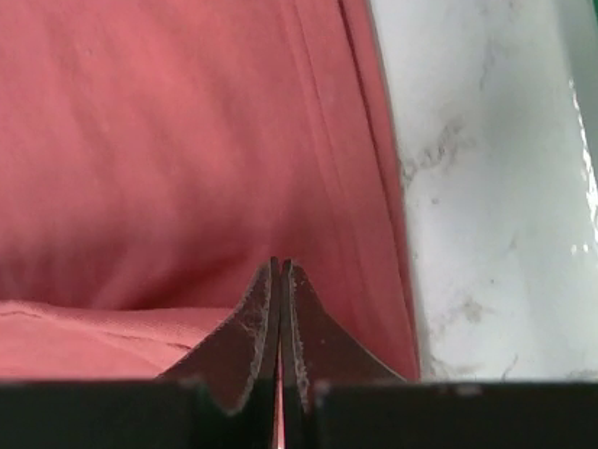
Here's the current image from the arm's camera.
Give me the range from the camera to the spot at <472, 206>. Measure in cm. 18.7 centimetres.
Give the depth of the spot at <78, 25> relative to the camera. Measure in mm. 214 millimetres.
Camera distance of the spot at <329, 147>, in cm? 19.5 centimetres.
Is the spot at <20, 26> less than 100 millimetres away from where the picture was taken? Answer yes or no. No.
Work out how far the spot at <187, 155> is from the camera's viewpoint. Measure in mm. 215 millimetres.
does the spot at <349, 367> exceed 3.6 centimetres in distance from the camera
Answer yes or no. Yes.
